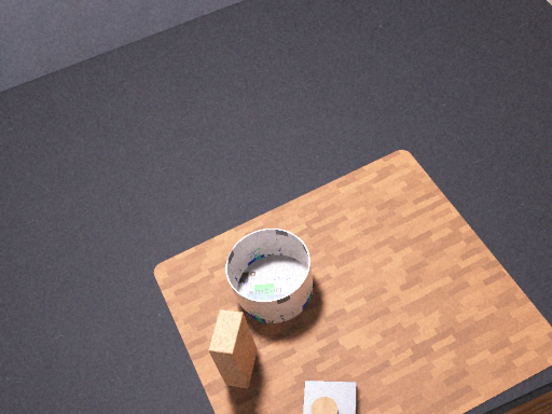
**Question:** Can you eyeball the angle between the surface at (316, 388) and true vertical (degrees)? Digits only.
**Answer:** 90

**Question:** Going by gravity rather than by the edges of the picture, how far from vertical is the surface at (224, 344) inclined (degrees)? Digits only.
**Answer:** 90

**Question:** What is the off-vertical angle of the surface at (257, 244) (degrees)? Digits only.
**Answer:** 3

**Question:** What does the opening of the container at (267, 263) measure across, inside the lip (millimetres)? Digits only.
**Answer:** 105

